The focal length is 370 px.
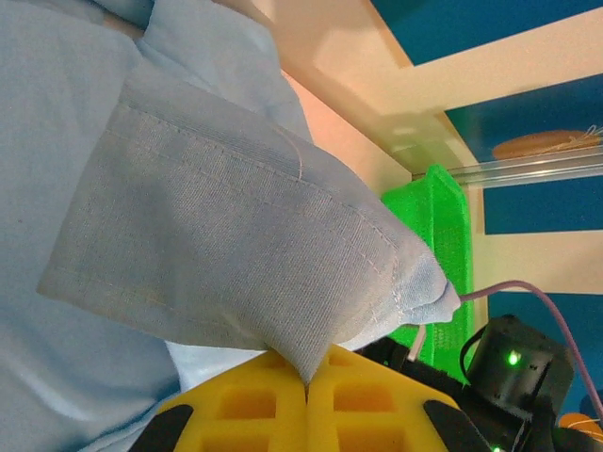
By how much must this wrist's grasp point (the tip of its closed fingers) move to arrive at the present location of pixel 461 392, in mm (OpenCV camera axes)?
(144, 118, 243)

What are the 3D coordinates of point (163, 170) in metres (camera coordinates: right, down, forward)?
(-0.033, -0.013, 0.087)

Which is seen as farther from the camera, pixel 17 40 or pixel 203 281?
pixel 17 40

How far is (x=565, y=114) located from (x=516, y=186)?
8.81 inches

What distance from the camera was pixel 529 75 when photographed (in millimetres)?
445

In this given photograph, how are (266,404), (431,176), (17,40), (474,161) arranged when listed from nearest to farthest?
(266,404), (17,40), (431,176), (474,161)

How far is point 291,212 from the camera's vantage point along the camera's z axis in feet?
0.28

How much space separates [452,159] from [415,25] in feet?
1.31

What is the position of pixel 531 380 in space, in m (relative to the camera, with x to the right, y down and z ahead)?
(0.185, 0.125, 0.296)

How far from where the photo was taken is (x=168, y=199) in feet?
0.29

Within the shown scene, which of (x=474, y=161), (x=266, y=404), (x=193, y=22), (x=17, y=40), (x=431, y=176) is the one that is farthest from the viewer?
(x=474, y=161)

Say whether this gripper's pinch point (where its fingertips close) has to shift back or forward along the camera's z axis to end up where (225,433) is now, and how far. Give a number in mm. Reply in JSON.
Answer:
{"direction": "back", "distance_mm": 35}

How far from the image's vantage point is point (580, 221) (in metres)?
0.66

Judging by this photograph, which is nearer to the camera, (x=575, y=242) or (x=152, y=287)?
(x=152, y=287)

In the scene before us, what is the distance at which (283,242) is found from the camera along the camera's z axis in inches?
3.30

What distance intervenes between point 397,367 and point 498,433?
9.4cm

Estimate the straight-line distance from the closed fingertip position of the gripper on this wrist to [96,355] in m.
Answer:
0.21

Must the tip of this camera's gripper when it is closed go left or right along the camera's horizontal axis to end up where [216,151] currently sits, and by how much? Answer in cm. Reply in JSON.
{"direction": "left", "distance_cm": 2.2}

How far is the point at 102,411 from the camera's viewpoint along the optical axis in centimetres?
24.2

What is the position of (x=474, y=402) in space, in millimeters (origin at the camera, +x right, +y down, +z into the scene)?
(153, 157, 325)

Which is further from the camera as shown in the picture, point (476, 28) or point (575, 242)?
point (575, 242)

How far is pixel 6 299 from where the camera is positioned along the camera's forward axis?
0.20m

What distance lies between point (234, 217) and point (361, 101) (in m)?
0.48

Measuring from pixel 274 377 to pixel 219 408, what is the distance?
13mm

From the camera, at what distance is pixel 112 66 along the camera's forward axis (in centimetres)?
26.4

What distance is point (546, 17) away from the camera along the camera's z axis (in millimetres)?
353

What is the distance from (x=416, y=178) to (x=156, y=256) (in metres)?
0.76
